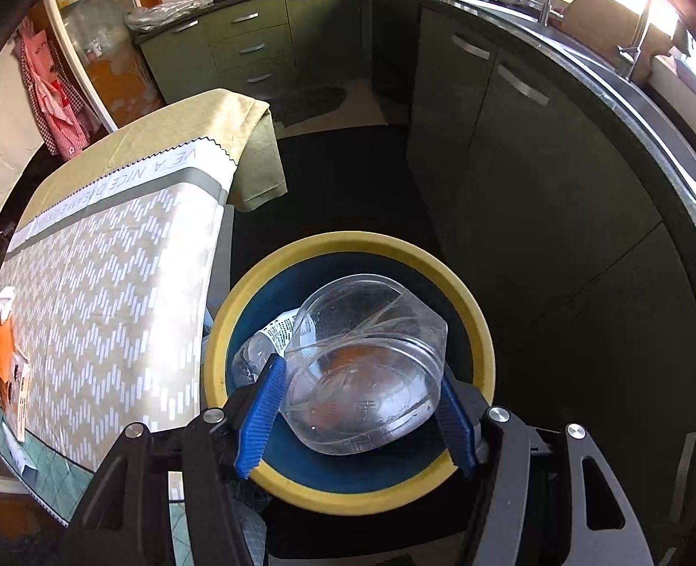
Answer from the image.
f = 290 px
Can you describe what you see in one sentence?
My gripper is holding a clear plastic container over a blue bin with a yellow rim in a kitchen, with a cloth-covered table on the left and dark cabinets and a sink on the right.

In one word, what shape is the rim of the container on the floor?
Round

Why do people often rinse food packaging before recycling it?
Rinsing removes leftover food that could cause smells or contaminate other recyclables.

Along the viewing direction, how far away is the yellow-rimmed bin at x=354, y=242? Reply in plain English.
Approximately 247 millimetres.

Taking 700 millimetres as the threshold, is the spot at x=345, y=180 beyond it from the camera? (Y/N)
Y

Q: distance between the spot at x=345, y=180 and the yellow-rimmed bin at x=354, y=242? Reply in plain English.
Roughly 964 millimetres in a straight line.

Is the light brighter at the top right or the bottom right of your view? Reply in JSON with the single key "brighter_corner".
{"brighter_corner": "top right"}

